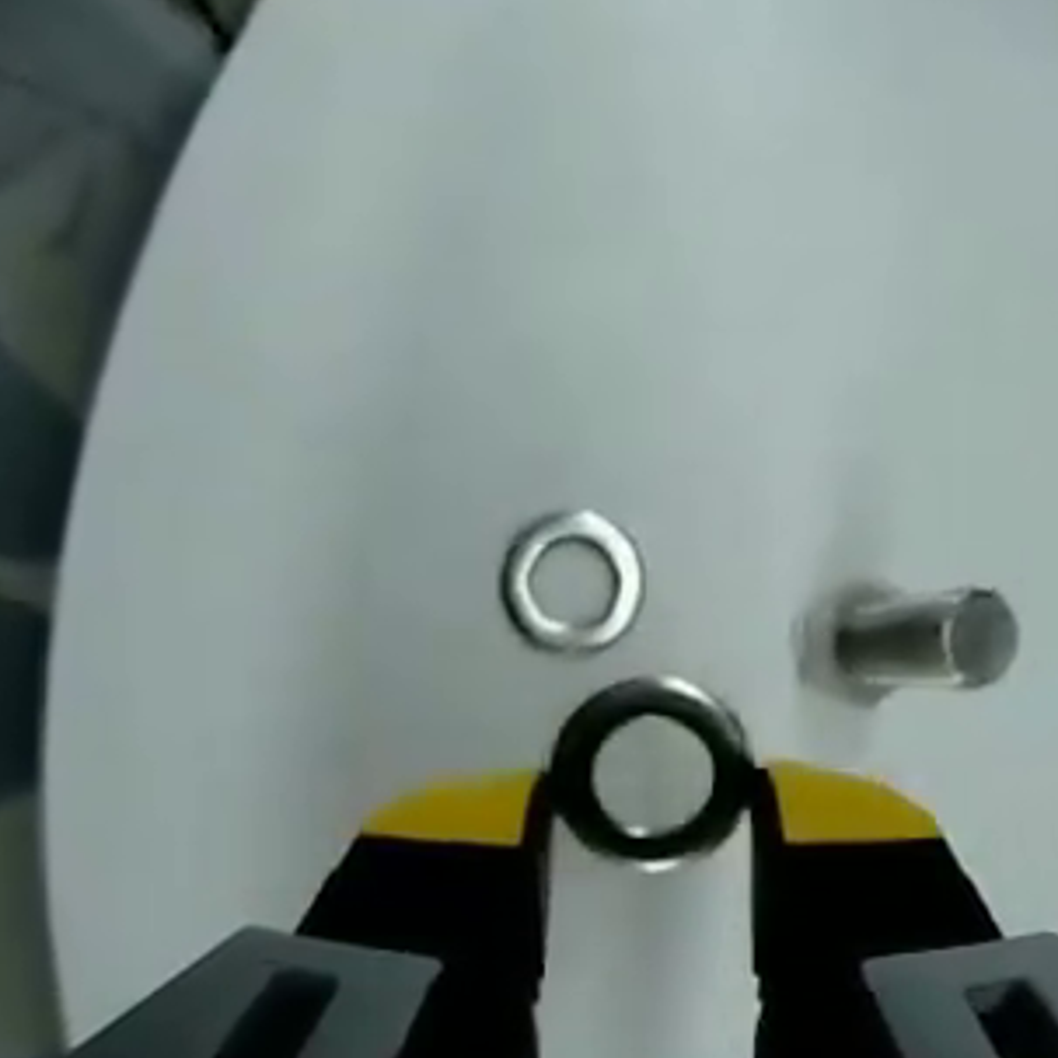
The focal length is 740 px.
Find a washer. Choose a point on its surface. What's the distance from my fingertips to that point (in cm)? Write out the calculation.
Where the fingertips would meet: pixel (650, 787), depth ≈ 12.5 cm
Washer: pixel (588, 529), depth ≈ 18.4 cm
Ahead = object depth − fingertip depth = 18.4 − 12.5 = 5.9 cm
Right of the fingertips ≈ -1.4 cm
Down from the fingertips ≈ -4.2 cm
Straight-line distance = √(ahead² + right² + down²) = √(5.9² + (-1.4)² + (-4.2)²) = 7.4 cm
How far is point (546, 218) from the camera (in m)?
0.21
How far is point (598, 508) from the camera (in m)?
0.19
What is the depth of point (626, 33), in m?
0.23
